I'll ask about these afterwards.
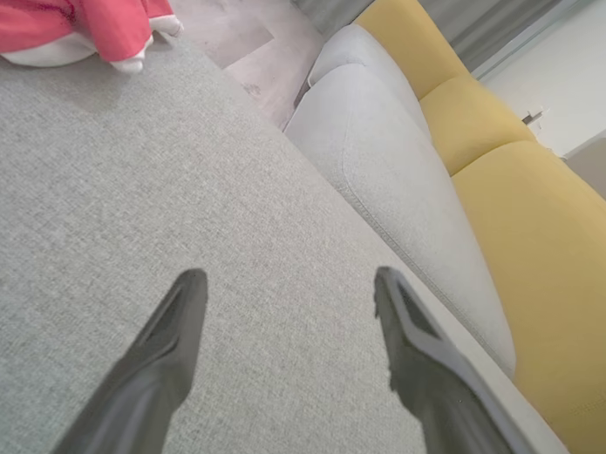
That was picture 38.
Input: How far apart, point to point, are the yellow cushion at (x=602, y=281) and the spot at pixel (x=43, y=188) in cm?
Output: The Euclidean distance from the yellow cushion at (x=602, y=281) to the spot at pixel (x=43, y=188) measures 103 cm.
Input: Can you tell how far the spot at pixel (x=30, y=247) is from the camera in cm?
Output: In this image, the depth of the spot at pixel (x=30, y=247) is roughly 15 cm.
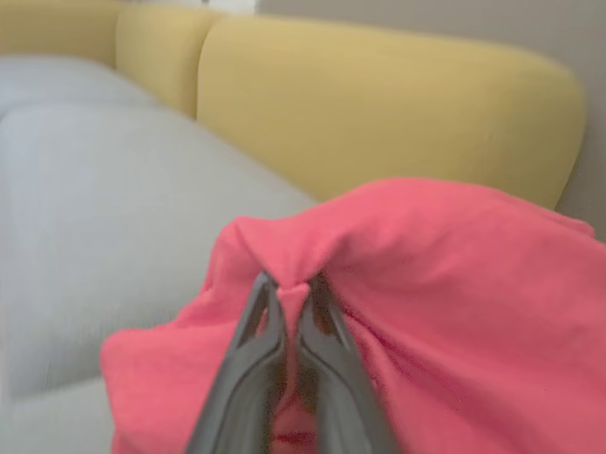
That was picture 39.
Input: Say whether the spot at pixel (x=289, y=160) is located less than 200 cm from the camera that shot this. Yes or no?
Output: yes
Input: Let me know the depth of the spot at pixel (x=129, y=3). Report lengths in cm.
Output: Relative to the camera, the spot at pixel (x=129, y=3) sits at a depth of 225 cm.
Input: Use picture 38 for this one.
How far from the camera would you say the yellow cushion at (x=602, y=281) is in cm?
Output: The z-distance from the camera to the yellow cushion at (x=602, y=281) is 89 cm.
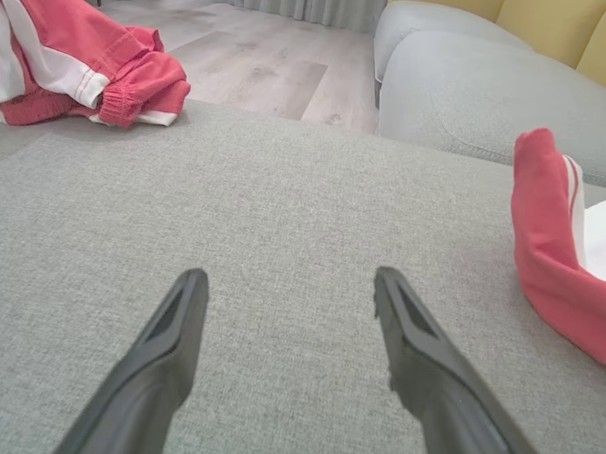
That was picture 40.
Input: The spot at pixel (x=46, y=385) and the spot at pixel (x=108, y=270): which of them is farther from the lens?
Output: Depth comparison of the spot at pixel (x=46, y=385) and the spot at pixel (x=108, y=270): the farther is the spot at pixel (x=108, y=270).
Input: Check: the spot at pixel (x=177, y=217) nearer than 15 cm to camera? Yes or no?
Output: no
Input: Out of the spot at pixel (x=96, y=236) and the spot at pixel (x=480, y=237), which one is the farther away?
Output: Of the spot at pixel (x=96, y=236) and the spot at pixel (x=480, y=237), the more remote from the camera is the spot at pixel (x=480, y=237).
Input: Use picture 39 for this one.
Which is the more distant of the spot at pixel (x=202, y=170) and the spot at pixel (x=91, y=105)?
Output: Of the spot at pixel (x=202, y=170) and the spot at pixel (x=91, y=105), the more remote from the camera is the spot at pixel (x=91, y=105).
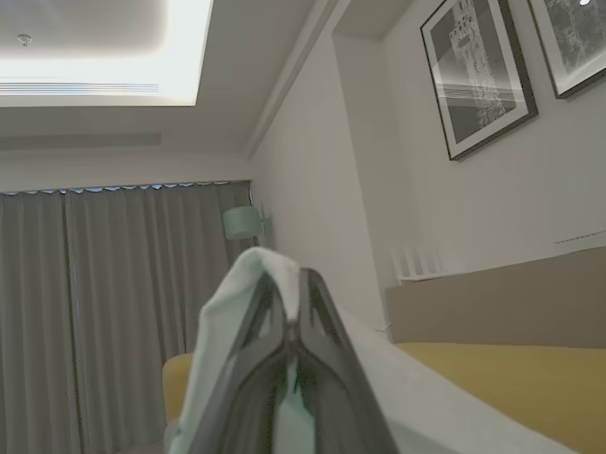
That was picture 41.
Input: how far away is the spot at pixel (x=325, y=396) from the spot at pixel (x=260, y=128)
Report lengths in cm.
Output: The Euclidean distance from the spot at pixel (x=260, y=128) to the spot at pixel (x=325, y=396) measures 340 cm.
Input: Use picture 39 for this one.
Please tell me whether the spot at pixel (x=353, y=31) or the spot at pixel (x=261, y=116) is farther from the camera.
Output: Of the spot at pixel (x=353, y=31) and the spot at pixel (x=261, y=116), the more remote from the camera is the spot at pixel (x=261, y=116).
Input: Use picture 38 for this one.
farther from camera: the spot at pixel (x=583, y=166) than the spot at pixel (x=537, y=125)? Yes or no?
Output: no
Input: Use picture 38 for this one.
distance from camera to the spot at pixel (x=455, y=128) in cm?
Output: The scene depth at the spot at pixel (x=455, y=128) is 200 cm.
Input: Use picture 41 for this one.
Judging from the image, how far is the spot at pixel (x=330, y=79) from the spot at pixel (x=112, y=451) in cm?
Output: Measured in 3D, the distance from the spot at pixel (x=330, y=79) to the spot at pixel (x=112, y=451) is 300 cm.
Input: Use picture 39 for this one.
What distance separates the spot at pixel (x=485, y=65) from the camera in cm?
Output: The spot at pixel (x=485, y=65) has a depth from the camera of 67 cm.
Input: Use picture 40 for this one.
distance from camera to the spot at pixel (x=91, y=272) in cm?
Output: From where the picture was taken, the spot at pixel (x=91, y=272) is about 21 cm away.
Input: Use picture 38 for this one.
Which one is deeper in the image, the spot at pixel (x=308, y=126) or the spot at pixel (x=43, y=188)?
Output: Of the spot at pixel (x=43, y=188) and the spot at pixel (x=308, y=126), the more distant from the viewpoint is the spot at pixel (x=308, y=126).
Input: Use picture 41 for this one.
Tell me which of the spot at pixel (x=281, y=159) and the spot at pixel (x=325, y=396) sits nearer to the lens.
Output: Between the spot at pixel (x=325, y=396) and the spot at pixel (x=281, y=159), the nearer to the camera turns out to be the spot at pixel (x=325, y=396).
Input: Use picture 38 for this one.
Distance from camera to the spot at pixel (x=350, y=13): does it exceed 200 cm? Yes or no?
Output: yes
